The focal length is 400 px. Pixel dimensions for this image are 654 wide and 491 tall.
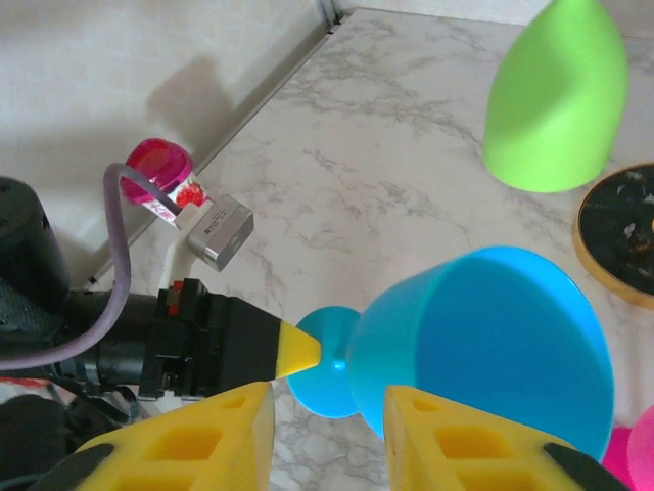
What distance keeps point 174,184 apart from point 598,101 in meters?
0.436

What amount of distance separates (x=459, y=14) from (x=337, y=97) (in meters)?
0.236

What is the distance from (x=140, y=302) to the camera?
24.8cm

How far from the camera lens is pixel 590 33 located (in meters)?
0.210

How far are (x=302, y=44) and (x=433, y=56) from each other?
0.988 ft

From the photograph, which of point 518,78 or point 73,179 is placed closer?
point 518,78

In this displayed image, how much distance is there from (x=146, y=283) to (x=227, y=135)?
1.079ft

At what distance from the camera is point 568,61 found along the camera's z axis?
0.715 feet

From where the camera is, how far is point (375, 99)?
0.601 m

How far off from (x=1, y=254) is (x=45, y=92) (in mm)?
444

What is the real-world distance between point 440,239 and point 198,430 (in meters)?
0.406

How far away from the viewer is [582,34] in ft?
0.689

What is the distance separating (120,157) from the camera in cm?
61.4

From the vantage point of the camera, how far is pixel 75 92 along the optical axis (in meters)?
0.532

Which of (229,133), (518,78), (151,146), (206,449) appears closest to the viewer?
(206,449)

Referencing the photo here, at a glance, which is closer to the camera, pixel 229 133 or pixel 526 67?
pixel 526 67

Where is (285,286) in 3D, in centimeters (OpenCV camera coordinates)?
(-4.9, 4.5, 47.8)

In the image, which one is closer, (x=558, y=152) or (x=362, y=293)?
(x=558, y=152)

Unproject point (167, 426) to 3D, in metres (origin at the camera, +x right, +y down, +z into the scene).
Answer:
(-0.028, 0.032, 0.071)

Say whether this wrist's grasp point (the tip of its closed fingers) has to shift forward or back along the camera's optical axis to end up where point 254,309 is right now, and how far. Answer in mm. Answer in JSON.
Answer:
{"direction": "forward", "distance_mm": 154}

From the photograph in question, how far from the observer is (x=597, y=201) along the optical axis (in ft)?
1.285

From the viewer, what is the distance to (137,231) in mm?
635

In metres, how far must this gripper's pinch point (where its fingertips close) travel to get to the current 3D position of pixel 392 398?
0.016

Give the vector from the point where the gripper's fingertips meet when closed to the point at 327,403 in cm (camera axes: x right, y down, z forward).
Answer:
(0.0, 6.3, 16.4)

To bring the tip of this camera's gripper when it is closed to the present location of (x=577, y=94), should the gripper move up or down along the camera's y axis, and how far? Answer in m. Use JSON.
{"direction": "up", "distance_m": 0.122}

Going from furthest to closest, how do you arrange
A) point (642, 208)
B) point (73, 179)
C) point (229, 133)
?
1. point (229, 133)
2. point (73, 179)
3. point (642, 208)

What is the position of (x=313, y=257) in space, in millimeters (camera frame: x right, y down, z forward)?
(-16, 10, 488)
